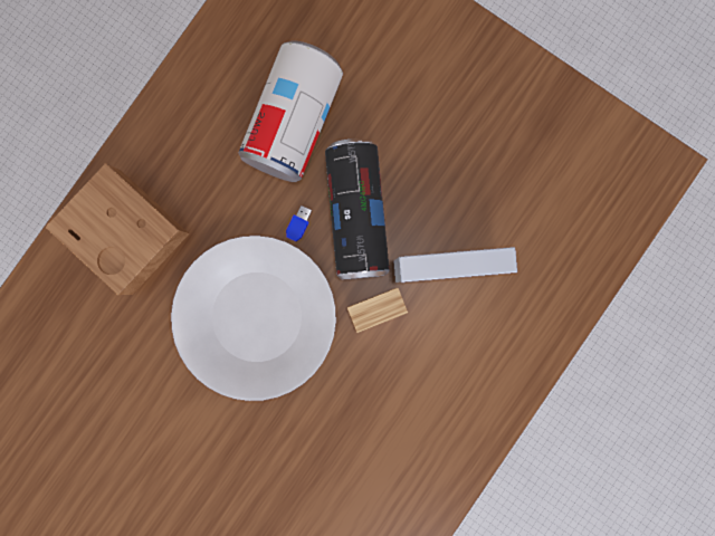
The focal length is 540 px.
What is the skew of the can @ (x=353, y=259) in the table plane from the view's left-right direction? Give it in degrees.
85
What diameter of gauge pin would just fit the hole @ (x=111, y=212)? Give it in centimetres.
1
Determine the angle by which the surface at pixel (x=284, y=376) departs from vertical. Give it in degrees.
60
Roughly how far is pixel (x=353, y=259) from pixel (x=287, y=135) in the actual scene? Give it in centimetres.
13
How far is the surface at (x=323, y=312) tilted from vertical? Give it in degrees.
60
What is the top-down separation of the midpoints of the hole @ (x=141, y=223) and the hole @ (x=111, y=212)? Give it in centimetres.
3
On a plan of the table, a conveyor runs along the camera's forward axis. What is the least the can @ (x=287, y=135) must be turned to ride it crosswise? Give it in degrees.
69
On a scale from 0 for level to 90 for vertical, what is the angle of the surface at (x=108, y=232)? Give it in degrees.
0
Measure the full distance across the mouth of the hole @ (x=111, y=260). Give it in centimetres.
3
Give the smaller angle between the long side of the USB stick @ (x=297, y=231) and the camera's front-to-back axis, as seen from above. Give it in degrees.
28
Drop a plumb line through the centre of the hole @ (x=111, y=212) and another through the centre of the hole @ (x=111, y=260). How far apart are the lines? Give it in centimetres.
5
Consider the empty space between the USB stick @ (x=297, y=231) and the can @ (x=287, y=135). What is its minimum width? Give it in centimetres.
3
